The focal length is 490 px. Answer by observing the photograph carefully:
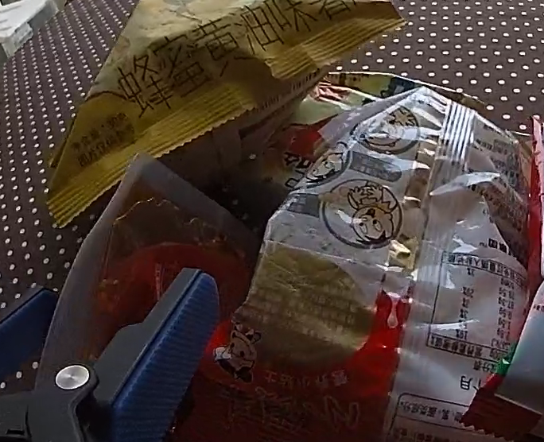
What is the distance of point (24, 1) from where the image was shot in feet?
4.500

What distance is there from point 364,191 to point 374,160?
0.011 metres

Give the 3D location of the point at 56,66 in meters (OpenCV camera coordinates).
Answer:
(-0.204, -0.129, 0.406)

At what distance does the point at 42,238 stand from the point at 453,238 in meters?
0.232

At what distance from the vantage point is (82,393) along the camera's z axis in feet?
0.247

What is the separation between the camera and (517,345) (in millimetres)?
100

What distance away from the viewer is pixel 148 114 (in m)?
0.171

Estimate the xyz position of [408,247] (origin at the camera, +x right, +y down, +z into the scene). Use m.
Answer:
(0.035, 0.007, 0.124)

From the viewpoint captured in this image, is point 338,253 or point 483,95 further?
point 483,95

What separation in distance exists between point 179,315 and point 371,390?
0.044 m

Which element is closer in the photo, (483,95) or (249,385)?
(249,385)

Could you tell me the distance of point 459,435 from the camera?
99 mm

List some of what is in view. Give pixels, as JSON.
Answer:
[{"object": "red-and-clear bag", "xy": [396, 290]}]

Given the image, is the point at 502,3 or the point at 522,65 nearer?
the point at 522,65

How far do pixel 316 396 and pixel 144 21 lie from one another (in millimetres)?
159

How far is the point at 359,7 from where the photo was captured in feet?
0.591

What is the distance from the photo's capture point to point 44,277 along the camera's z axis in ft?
0.815

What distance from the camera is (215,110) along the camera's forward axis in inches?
6.85
